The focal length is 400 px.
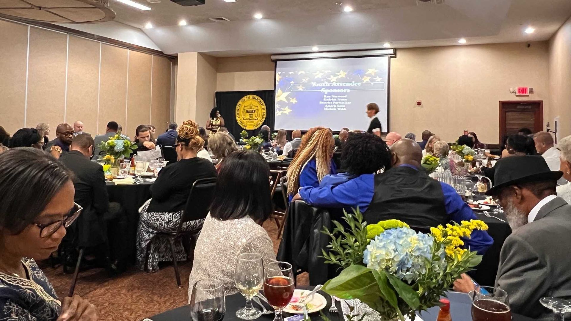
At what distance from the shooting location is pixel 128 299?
325cm

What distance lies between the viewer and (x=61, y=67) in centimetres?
1038

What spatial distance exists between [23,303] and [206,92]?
12.9 m

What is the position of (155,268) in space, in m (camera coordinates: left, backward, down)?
(1.25, -3.88, 1.04)

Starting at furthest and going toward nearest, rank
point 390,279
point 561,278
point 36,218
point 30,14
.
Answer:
point 30,14, point 561,278, point 36,218, point 390,279

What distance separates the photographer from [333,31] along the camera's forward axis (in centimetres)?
1070

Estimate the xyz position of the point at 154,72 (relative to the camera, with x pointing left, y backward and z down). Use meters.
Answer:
(4.24, -13.08, -2.85)

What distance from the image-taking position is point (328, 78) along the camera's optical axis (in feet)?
39.8

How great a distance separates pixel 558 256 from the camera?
1375mm

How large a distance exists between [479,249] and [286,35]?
32.7ft

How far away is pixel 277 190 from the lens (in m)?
6.21

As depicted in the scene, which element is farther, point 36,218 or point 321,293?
point 321,293

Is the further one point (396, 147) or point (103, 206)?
point (103, 206)

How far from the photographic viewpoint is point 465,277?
1576mm

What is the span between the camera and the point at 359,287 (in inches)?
32.2

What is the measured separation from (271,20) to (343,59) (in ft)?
8.04

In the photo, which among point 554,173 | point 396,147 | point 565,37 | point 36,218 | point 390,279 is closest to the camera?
point 390,279

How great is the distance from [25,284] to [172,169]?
257 cm

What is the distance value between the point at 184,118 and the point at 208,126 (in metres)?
2.88

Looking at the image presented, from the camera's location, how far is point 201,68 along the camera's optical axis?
13.0 metres

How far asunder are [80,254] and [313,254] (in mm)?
2006

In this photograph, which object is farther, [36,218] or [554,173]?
[554,173]

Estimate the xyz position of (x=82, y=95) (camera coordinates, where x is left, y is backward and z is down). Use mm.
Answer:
(5497, -10953, -1760)
